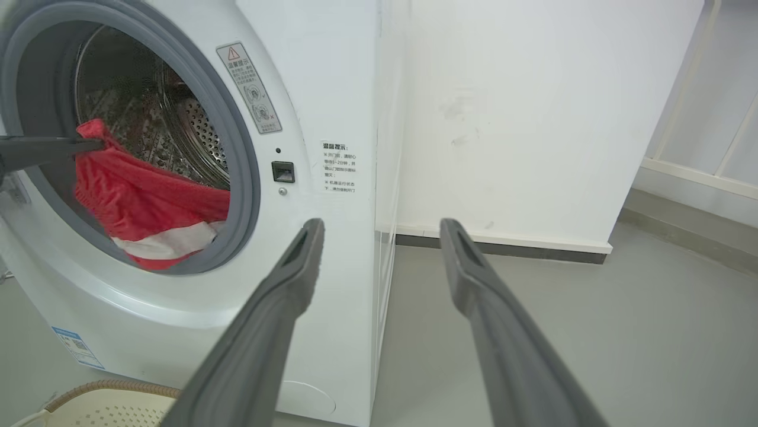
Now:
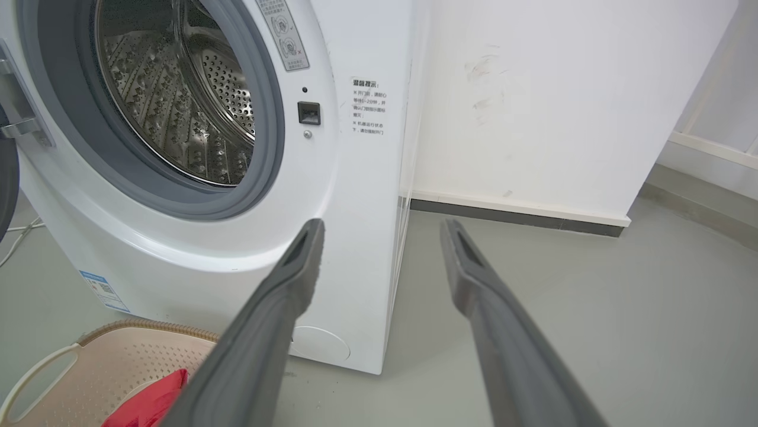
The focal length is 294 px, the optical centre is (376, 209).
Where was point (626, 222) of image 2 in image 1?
[608, 248]
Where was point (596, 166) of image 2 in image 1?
[573, 196]
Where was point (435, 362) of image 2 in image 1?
[426, 408]
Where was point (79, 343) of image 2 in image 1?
[47, 408]
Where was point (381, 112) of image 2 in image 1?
[351, 172]
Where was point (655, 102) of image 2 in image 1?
[622, 135]
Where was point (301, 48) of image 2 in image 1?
[273, 113]
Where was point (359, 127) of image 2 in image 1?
[331, 186]
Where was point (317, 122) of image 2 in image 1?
[292, 180]
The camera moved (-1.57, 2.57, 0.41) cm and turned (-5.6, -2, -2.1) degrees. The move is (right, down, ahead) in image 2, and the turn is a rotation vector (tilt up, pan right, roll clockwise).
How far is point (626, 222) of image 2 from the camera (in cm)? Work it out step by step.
Match in image 1: (608, 248)
Lens distortion: small
Corrected for the turn = (608, 248) rotated by (5.6, 2, 2.1) degrees = (622, 229)
Shift in y = 229 - 222 = 7 px, too small to triangulate
Estimated depth ≈ 88.7 cm
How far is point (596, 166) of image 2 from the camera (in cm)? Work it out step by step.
Match in image 1: (573, 196)
Lens distortion: small
Corrected for the turn = (573, 196) rotated by (5.6, 2, 2.1) degrees = (591, 174)
Shift in y = 174 - 166 = 8 px, too small to triangulate
Estimated depth ≈ 82.7 cm
